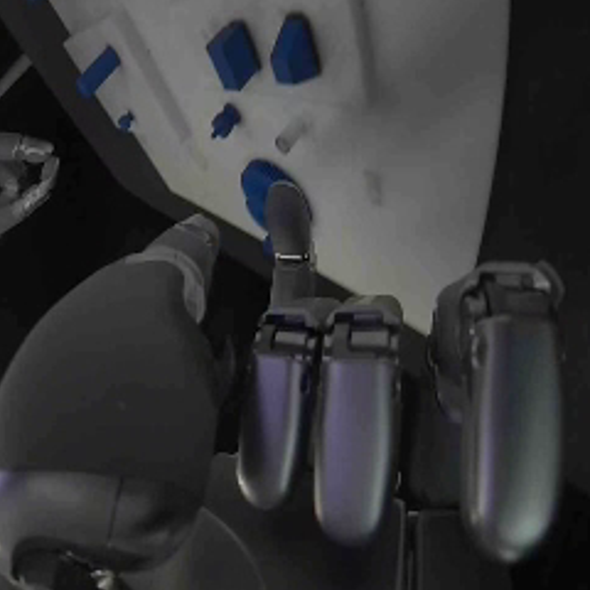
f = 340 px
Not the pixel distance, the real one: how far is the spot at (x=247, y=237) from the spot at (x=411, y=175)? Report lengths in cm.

24.2 cm

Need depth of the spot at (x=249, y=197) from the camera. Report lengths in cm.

24.7 cm

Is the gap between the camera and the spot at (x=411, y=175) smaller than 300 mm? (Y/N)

Y

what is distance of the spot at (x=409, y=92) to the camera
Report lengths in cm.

12.2 cm

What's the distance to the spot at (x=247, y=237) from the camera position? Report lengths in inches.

14.5 in

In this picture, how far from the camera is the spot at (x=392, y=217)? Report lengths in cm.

18.6 cm

